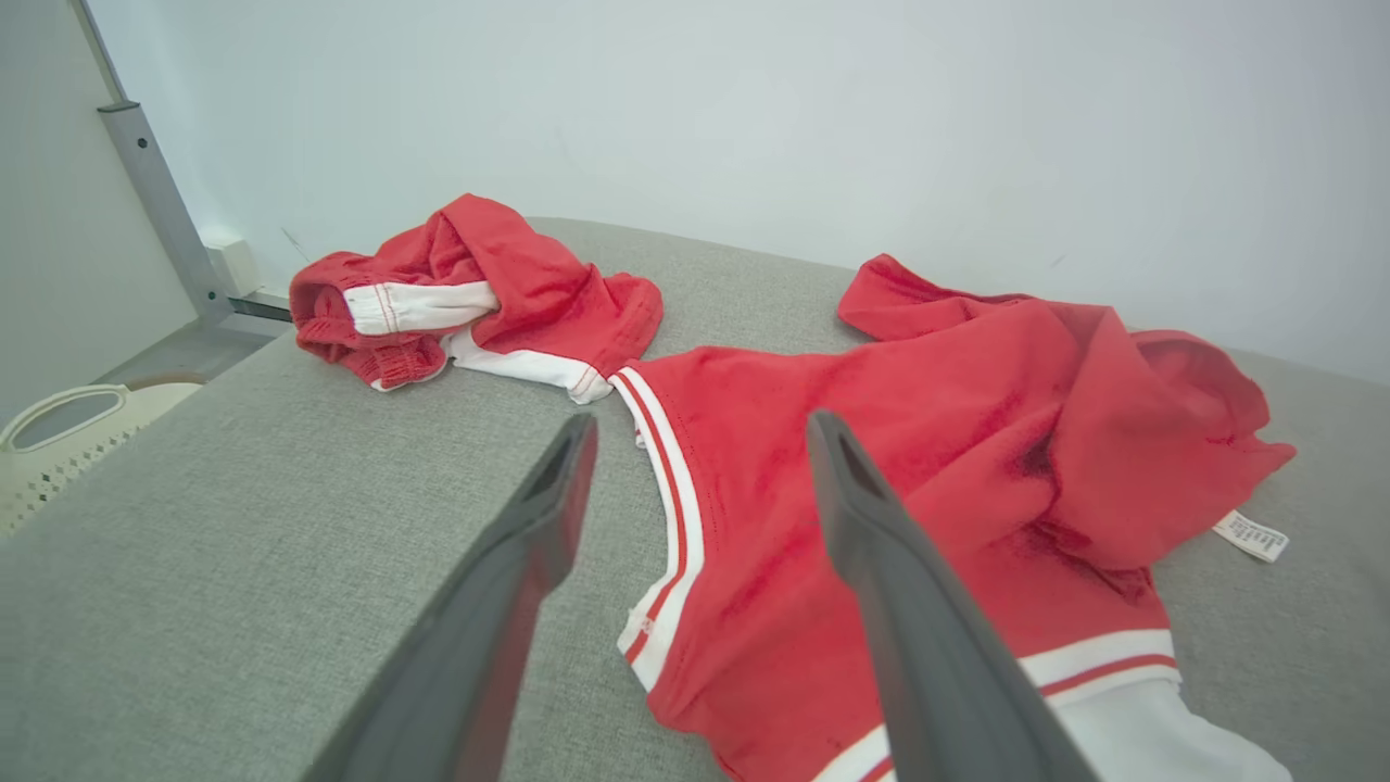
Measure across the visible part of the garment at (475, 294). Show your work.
Real size ≈ 20.9 cm
Endpoints: (291, 283), (661, 307)
Apparent size = √((661 - 291)² + (307 - 283)²) = 371 px
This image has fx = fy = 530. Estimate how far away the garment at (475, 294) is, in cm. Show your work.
Depth = focal length · real size / apparent size = 530 · 20.9 / 371 = 29.9 cm
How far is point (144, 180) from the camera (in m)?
0.658
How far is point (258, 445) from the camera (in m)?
0.259
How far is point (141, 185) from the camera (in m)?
0.658
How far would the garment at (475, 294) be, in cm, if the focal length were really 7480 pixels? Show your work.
Depth = focal length · real size / apparent size = 7480 · 20.9 / 371 = 421.4 cm
